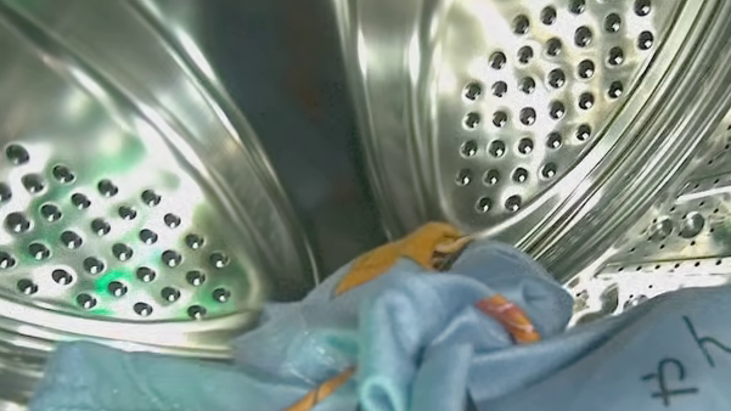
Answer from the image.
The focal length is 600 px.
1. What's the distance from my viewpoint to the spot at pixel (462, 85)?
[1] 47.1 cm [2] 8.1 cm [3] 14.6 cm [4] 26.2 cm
4
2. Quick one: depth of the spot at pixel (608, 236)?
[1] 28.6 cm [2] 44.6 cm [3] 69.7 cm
1
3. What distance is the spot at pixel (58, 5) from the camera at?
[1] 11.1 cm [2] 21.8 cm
2
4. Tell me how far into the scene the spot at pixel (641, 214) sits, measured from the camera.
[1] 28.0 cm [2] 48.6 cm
1
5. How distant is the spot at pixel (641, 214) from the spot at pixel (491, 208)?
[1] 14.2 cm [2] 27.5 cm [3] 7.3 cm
3
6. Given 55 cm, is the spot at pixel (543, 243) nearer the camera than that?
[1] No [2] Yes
2
